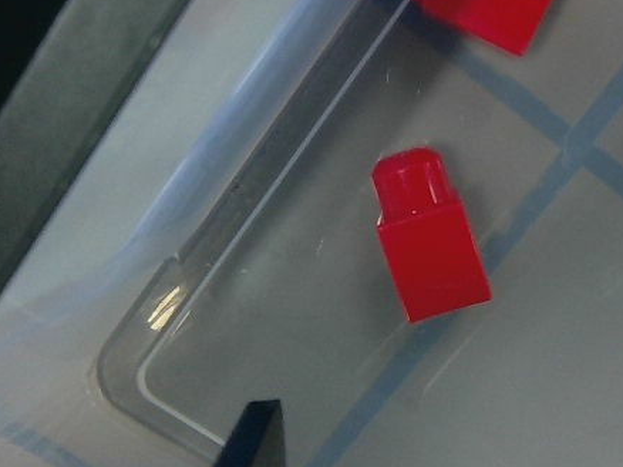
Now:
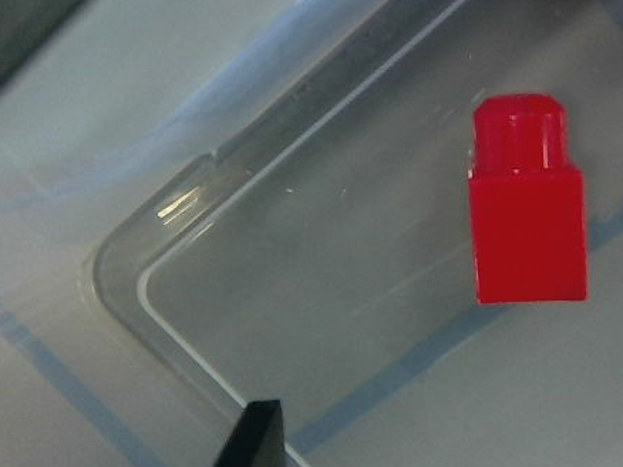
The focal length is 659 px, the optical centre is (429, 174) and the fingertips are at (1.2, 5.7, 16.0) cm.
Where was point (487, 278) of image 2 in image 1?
[411, 302]
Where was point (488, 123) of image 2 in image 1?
[383, 180]
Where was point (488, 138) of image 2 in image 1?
[386, 192]
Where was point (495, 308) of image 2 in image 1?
[428, 324]
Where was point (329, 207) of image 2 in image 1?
[280, 276]
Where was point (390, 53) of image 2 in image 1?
[298, 142]
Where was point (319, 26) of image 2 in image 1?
[233, 138]
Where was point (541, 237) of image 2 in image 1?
[443, 258]
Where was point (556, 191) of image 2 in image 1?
[446, 220]
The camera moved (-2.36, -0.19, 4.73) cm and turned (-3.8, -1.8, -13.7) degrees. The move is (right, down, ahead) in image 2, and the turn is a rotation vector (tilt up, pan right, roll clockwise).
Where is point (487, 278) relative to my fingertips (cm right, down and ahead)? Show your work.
Same point in image 1: (411, 302)
Lens distortion: small
Corrected for the turn = (411, 302) rotated by (3.8, 1.8, 13.7) degrees = (407, 252)
Shift in x = 407 − 487 = -80 px
Pixels from centre = 407 − 429 = -22 px
Depth = (focal length × move right − pixels from centre × move ahead) / shift = (659 × (-2.36) − (-22) × 4.73) / (-80) = (-1555.24 − (-104.06)) / (-80) = -1451.18 / (-80) = 18.1 cm
Right of the camera = (x − centre x) × depth / focal length = (487 − 429) × 18.1 / 659 = 1.6 cm
Down from the camera = (y − centre y) × depth / focal length = (278 − 174) × 18.1 / 659 = 2.9 cm
Offset = (right, down, depth) − fingertips = (1.6, 2.9, 18.1) − (1.2, 5.7, 16.0) = (0.4, -2.8, 2.1) cm
Would closing now pinch that exact spot? no
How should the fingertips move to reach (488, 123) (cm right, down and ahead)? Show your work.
Same point in image 1: (383, 180)
Lens distortion: small
Corrected for the turn = (383, 180) rotated by (3.8, 1.8, 13.7) degrees = (409, 128)
Shift in x = 409 − 488 = -79 px
Pixels from centre = 409 − 429 = -20 px
Depth = (focal length × move right − pixels from centre × move ahead) / shift = (659 × (-2.36) − (-20) × 4.73) / (-79) = (-1555.24 − (-94.6)) / (-79) = -1460.64 / (-79) = 18.5 cm
Right of the camera = (x − centre x) × depth / focal length = (488 − 429) × 18.5 / 659 = 1.7 cm
Down from the camera = (y − centre y) × depth / focal length = (123 − 174) × 18.5 / 659 = -1.4 cm
Offset = (right, down, depth) − fingertips = (1.7, -1.4, 18.5) − (1.2, 5.7, 16.0) = (0.5, -7.1, 2.5) cm
Would closing now pinch that exact spot? no
